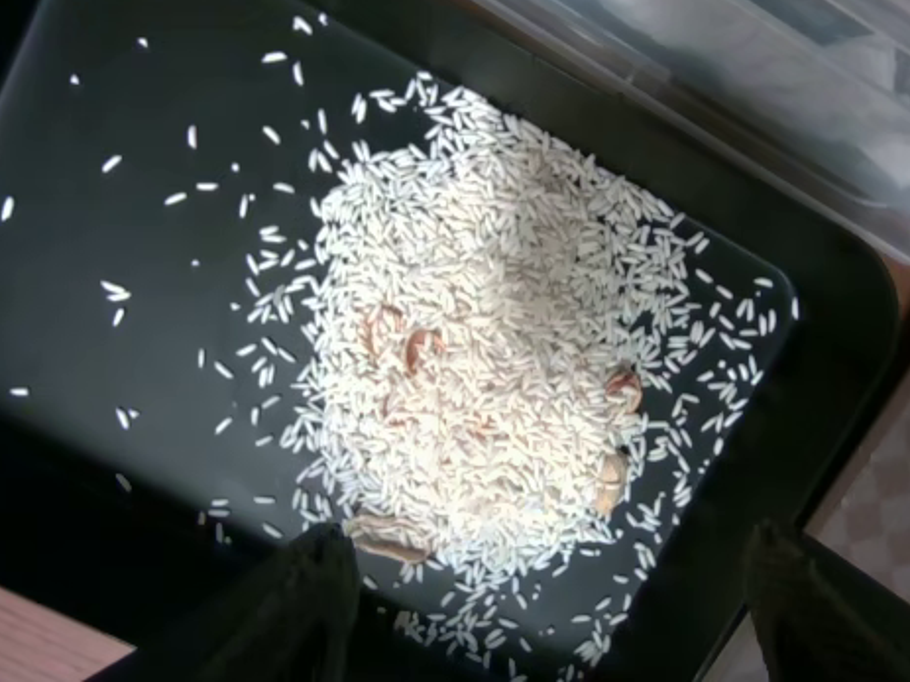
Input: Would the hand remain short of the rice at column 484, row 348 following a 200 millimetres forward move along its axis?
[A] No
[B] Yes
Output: A
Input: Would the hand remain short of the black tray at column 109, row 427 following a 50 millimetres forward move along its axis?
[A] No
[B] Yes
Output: B
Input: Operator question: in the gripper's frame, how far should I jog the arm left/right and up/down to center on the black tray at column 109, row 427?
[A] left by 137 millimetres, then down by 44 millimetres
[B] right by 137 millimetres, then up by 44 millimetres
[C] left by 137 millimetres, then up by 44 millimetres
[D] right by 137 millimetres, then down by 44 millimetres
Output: A
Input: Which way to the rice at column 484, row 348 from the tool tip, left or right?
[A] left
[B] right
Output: A
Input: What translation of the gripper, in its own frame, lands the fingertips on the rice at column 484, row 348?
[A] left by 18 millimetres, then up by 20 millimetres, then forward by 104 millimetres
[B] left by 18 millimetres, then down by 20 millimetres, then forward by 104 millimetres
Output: B
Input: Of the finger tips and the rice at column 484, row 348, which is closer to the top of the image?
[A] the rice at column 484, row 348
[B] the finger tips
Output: A
